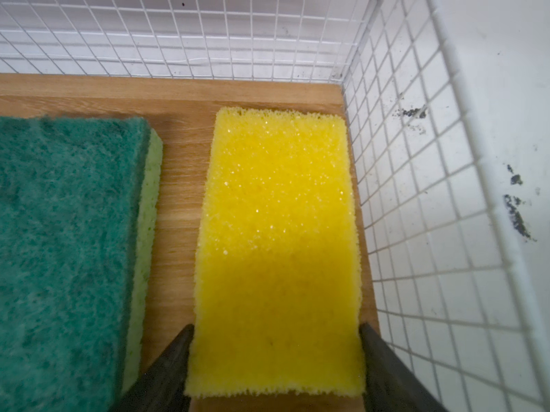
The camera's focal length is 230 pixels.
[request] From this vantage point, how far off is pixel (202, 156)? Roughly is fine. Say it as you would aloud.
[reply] Thirteen centimetres.
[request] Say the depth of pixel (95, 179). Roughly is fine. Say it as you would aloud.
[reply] Ten centimetres.
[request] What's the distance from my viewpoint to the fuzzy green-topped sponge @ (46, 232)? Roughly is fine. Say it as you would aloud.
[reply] Nine centimetres.
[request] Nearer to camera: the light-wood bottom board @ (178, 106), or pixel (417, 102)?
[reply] Pixel (417, 102).
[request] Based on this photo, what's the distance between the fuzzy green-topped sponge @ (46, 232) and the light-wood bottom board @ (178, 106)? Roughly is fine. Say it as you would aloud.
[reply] Nine centimetres.
